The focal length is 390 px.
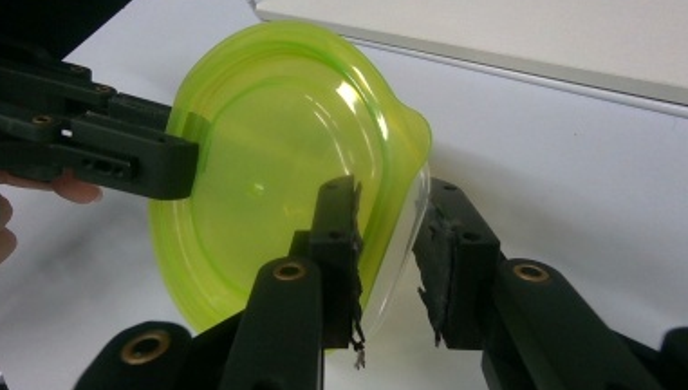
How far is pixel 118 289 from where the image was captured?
21.3cm

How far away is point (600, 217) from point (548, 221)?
18mm

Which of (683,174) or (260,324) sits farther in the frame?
(683,174)

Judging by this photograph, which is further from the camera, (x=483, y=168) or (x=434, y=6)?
(x=434, y=6)

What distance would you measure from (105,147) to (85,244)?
0.463 ft

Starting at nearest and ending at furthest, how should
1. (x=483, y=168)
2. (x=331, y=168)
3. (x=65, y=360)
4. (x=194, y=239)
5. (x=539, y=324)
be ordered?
(x=539, y=324)
(x=331, y=168)
(x=194, y=239)
(x=483, y=168)
(x=65, y=360)

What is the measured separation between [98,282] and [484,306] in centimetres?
22.2

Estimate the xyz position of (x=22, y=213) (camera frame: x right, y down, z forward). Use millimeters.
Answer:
(-231, 14, 282)

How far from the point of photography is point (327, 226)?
8.0 centimetres

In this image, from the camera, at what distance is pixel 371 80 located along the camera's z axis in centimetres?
10.1

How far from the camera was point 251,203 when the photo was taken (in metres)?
0.13

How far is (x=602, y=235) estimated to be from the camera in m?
0.15

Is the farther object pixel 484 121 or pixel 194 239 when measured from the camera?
pixel 484 121

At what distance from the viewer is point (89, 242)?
24.2cm

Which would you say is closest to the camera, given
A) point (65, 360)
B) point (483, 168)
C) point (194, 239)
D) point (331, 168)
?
point (331, 168)

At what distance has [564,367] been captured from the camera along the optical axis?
49 mm

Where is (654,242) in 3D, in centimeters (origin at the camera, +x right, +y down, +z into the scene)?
(11.1, 1.7, 13.9)

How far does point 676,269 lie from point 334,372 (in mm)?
127

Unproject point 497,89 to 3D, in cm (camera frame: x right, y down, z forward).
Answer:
(7.8, -5.4, 19.7)

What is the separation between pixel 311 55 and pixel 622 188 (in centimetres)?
13.1

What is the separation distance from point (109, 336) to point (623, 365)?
0.727ft

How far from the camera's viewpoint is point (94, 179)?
13.7 centimetres

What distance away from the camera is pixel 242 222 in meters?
0.14
